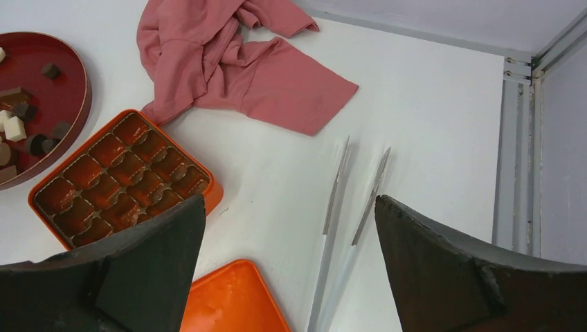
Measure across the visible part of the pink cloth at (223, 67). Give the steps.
Physical span ≈ 30.3 cm
Edge pixels: (145, 67), (324, 67)
Span in the image = 324 - 145 = 179 px
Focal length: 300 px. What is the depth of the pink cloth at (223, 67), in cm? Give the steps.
Distance = focal length × physical span / span in the image = 300 × 30.3 / 179 = 50.8 cm
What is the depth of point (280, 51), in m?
0.517
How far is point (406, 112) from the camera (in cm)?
47.6
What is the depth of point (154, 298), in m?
0.094
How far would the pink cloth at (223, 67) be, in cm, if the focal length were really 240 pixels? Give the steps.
Distance = focal length × physical span / span in the image = 240 × 30.3 / 179 = 40.6 cm
